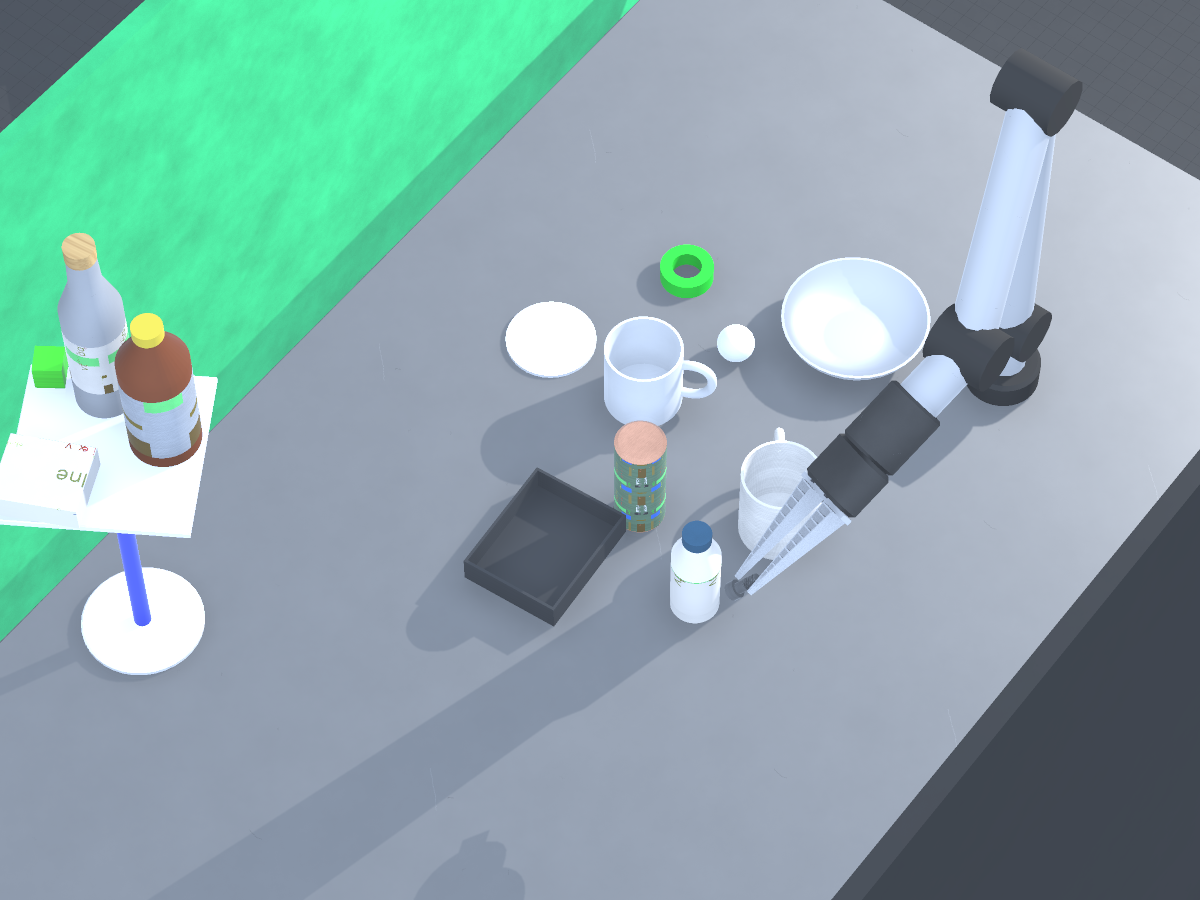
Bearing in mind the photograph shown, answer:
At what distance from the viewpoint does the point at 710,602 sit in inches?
149.17

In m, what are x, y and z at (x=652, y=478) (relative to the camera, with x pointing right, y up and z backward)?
(0.053, -0.029, -3.791)

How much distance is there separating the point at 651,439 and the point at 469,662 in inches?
11.37

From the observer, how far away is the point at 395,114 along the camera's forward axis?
4.116 metres

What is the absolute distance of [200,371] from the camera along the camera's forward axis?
4.054m

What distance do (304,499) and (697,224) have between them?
54.3 cm

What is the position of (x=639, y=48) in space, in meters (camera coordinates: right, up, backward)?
(0.044, 0.450, -4.231)

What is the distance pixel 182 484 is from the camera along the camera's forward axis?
3.527 metres

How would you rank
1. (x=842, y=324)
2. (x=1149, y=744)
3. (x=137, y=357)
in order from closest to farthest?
(x=137, y=357), (x=1149, y=744), (x=842, y=324)

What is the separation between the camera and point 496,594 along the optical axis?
12.570ft

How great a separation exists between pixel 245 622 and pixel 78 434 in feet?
1.132

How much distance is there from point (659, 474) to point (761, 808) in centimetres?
35.5

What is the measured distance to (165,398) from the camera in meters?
3.447

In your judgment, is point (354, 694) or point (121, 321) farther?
point (354, 694)

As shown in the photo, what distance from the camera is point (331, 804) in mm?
3699

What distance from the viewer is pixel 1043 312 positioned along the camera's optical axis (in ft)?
12.704

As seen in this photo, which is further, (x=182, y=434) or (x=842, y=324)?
(x=842, y=324)
